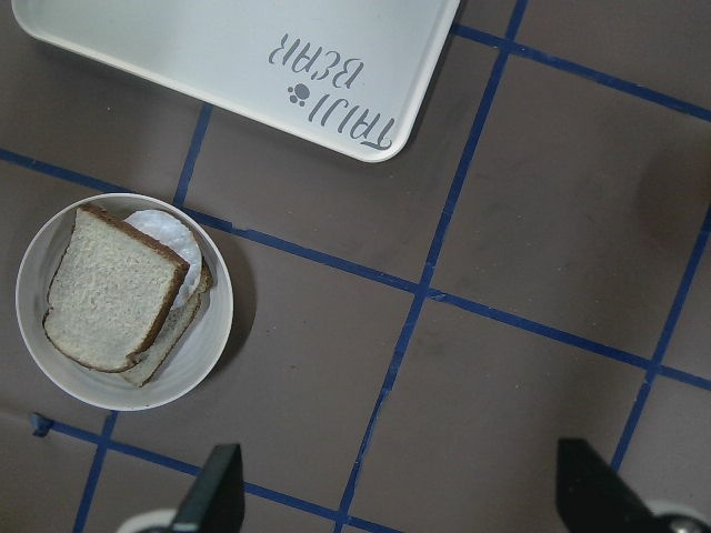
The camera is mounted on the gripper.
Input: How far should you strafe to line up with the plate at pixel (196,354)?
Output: About 165 mm to the left.
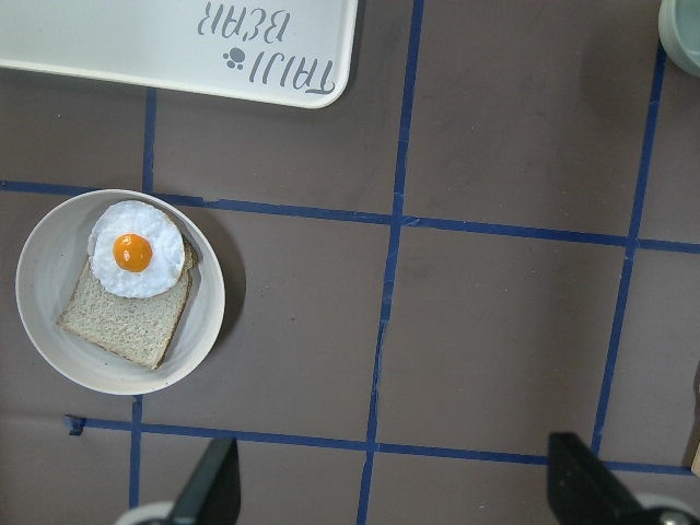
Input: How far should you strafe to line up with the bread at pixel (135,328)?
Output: About 224 mm to the left.
